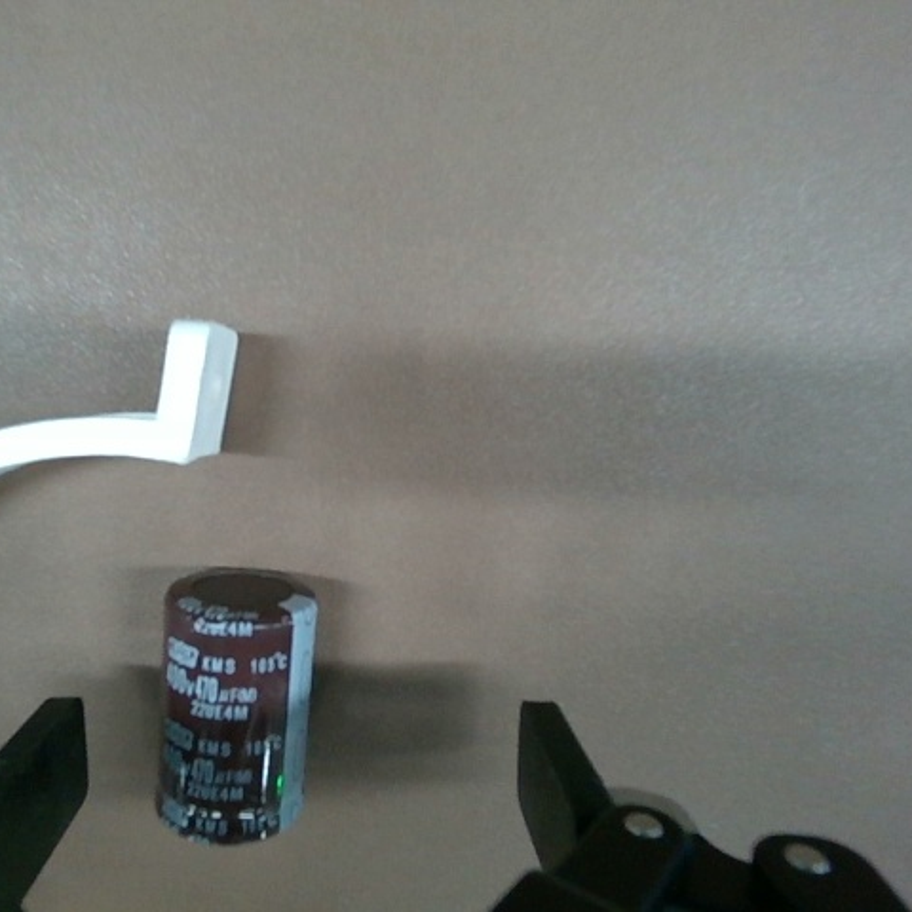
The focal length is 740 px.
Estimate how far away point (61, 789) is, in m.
0.140
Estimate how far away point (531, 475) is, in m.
0.155
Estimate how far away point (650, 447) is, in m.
0.154
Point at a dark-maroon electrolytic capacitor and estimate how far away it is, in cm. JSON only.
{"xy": [234, 705], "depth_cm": 13.5}
